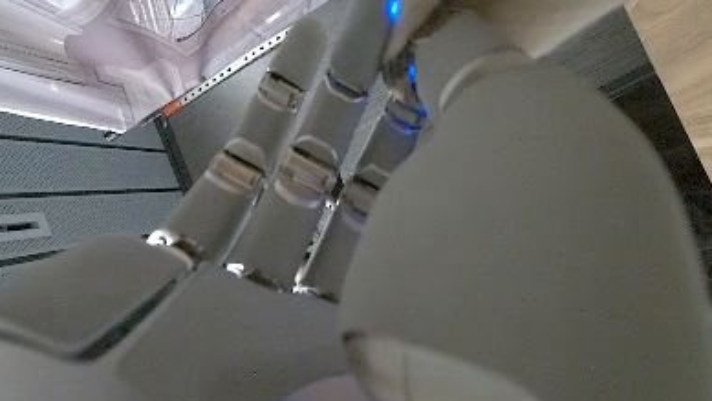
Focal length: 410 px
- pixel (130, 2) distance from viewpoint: 0.515m
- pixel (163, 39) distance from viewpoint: 0.586m
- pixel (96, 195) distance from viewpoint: 1.369m
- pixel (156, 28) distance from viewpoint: 0.564m
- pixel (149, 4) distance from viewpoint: 0.529m
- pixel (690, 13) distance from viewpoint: 0.403m
